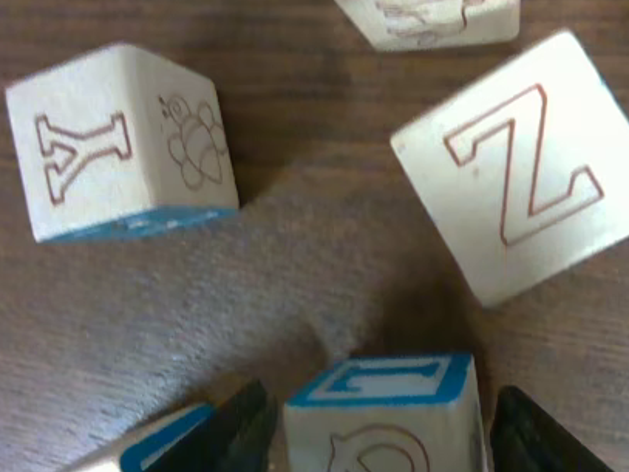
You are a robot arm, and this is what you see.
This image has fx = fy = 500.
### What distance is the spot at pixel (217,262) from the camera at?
Around 0.124 metres

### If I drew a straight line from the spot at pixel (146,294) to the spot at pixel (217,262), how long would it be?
Around 0.022 metres

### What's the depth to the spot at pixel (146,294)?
Around 0.132 metres

